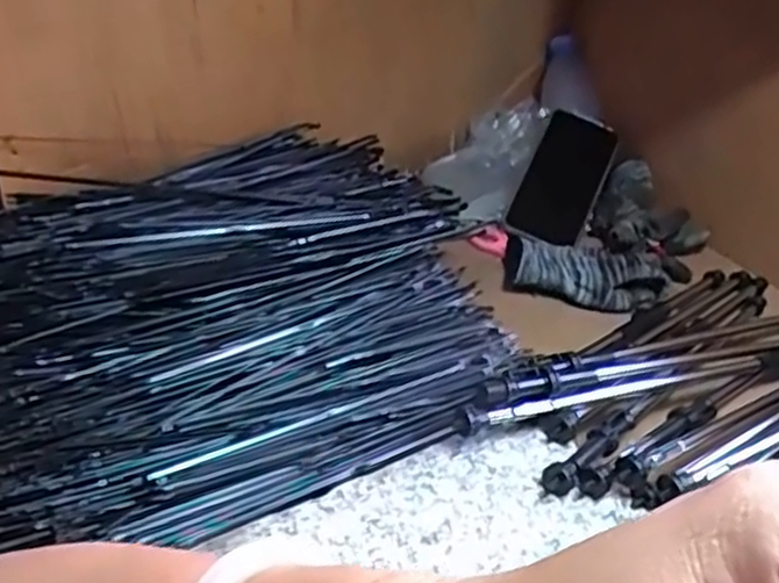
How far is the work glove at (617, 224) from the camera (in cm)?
76.0
